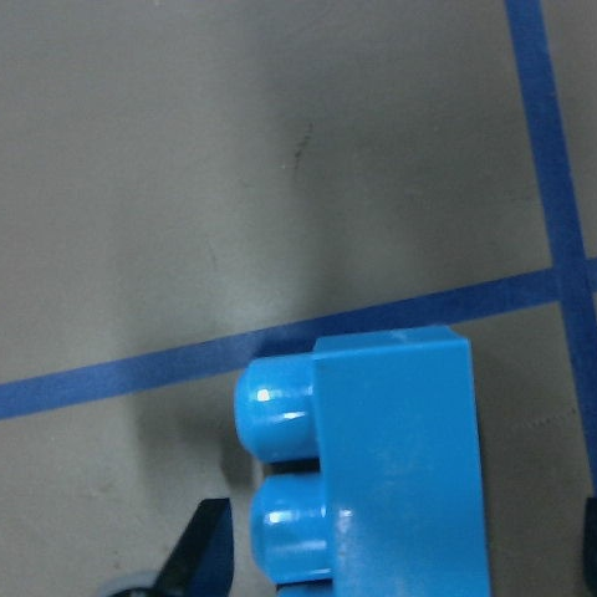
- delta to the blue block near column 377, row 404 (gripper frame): Left: 1.0 cm, up: 3.6 cm, back: 2.1 cm
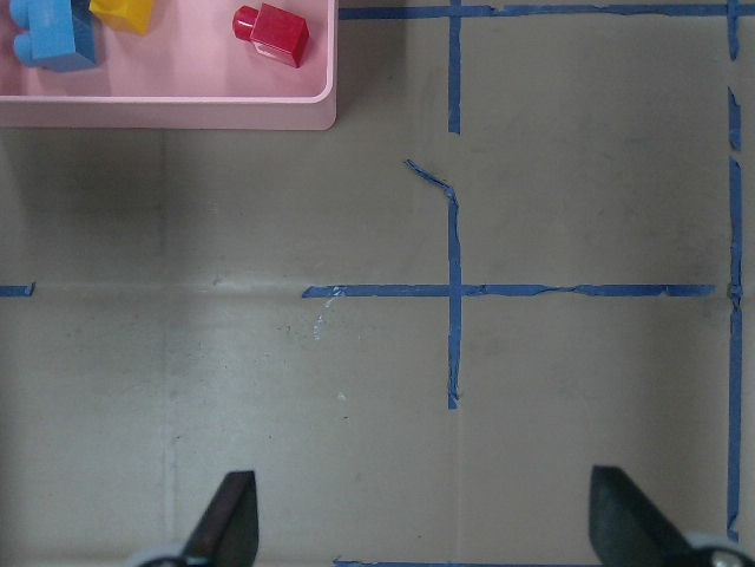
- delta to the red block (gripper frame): Left: 9.4 cm, up: 22.6 cm, forward: 30.5 cm
